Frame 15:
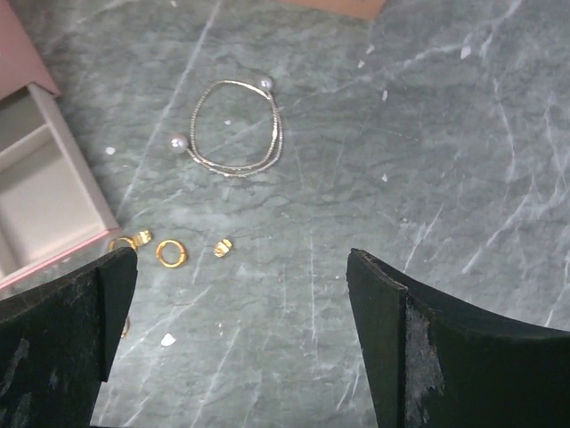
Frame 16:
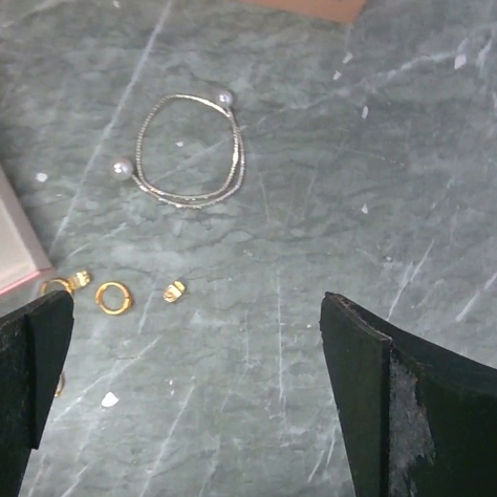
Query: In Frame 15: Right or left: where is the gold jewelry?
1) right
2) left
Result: 2
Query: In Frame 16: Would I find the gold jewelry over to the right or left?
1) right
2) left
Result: 2
